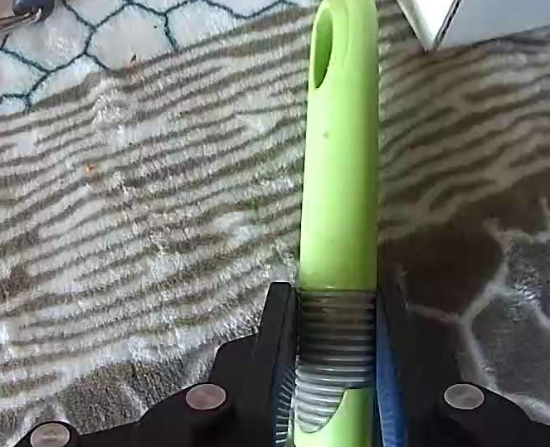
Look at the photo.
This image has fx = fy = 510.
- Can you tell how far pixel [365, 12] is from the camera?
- 123 millimetres.
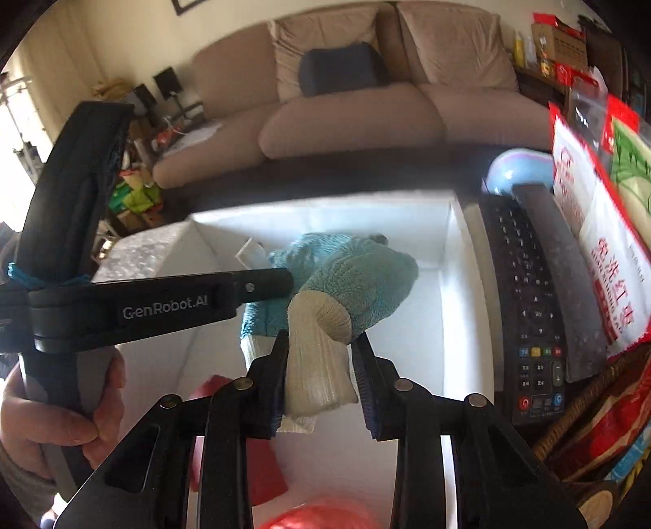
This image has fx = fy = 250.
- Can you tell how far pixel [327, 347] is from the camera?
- 97 millimetres.
